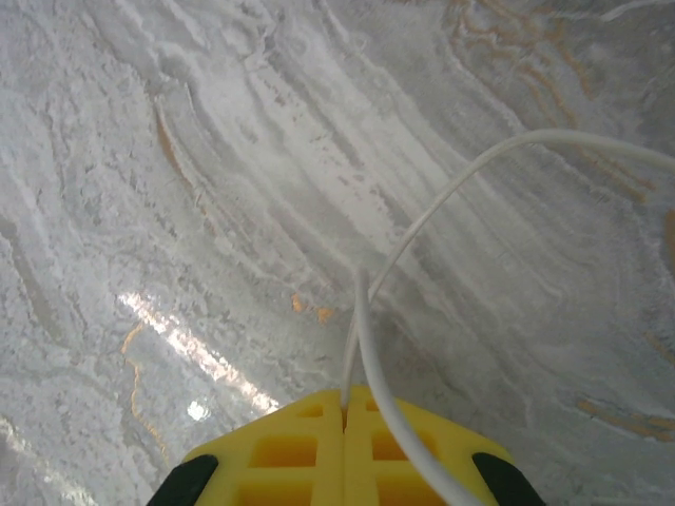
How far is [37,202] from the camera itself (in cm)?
12.0

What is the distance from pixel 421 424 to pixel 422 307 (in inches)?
1.39

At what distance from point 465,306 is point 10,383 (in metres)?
0.13

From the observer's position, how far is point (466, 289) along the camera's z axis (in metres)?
0.10

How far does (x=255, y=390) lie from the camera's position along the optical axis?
0.11 m

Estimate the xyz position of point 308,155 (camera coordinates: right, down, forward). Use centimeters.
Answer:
(-0.8, -2.6, 10.9)

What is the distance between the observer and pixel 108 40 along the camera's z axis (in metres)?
0.12

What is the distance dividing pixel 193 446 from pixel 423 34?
0.12 metres

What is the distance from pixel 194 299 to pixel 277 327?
0.03 m

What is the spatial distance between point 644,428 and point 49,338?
159 millimetres

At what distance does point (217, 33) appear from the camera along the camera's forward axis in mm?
113

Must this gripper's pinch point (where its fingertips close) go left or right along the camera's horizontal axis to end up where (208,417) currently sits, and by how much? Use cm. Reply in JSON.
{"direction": "left", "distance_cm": 3.7}

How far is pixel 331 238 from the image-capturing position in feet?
0.35

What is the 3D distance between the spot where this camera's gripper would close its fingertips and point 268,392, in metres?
0.03

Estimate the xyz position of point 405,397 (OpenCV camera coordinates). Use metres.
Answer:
(0.017, 0.037, 0.104)

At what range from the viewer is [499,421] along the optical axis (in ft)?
0.33

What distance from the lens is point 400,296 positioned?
10.5 centimetres

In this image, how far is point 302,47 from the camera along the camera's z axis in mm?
110

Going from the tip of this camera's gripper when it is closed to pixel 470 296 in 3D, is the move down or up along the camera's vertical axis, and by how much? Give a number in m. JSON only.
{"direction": "up", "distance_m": 0.025}

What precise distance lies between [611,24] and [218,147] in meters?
0.10

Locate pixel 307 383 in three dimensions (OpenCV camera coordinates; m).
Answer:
(-0.008, 0.034, 0.108)

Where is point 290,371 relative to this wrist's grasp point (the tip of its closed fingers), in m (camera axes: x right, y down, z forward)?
(-0.014, -0.004, 0.015)

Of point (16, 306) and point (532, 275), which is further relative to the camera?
point (16, 306)
